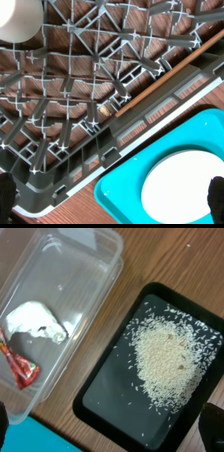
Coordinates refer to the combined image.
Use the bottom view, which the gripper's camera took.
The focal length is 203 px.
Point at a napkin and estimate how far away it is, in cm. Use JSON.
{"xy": [35, 321], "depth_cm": 36.1}
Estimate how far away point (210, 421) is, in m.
0.085
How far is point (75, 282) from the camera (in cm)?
39.1
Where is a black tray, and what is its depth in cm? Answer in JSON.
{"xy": [104, 396], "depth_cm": 38.1}
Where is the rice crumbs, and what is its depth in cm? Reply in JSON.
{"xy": [172, 362], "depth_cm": 37.1}
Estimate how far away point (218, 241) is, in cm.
37.5
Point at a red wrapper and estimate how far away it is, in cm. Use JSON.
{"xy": [14, 355], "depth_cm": 36.4}
